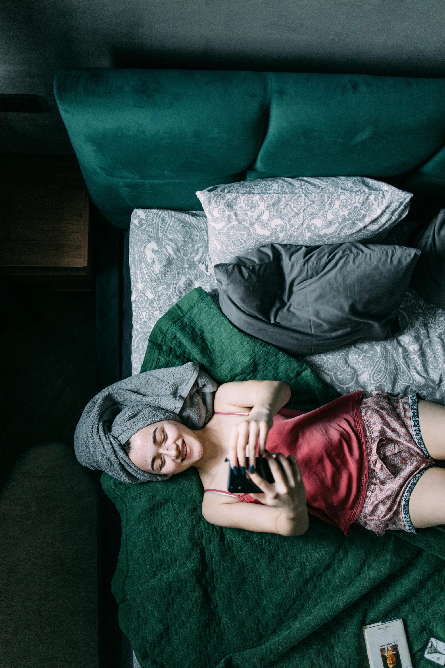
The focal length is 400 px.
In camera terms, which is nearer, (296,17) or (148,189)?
(296,17)

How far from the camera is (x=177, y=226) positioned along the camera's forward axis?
5.30 feet

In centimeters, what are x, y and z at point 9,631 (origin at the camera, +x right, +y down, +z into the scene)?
(-91, 126, 169)

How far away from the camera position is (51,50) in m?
1.31

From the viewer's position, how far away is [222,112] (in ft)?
4.12

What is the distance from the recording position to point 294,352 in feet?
4.93

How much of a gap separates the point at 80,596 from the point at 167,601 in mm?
723

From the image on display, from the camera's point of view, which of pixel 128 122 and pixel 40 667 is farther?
pixel 40 667

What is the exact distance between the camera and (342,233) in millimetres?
1429

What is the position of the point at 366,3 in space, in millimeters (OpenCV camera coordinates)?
(449, -1031, 1241)

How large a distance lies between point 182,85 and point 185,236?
0.53 metres

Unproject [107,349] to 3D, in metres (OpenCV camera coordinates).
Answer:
(-0.50, 0.07, 1.74)

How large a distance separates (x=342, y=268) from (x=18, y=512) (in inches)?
69.4

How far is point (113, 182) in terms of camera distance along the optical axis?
1468mm

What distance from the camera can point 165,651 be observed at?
4.03ft

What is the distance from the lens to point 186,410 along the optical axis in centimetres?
139

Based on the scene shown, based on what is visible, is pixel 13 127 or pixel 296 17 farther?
pixel 13 127

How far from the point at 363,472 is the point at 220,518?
521mm

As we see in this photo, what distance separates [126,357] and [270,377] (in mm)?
595

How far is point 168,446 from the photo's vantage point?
1.24 meters

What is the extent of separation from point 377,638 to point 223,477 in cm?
71
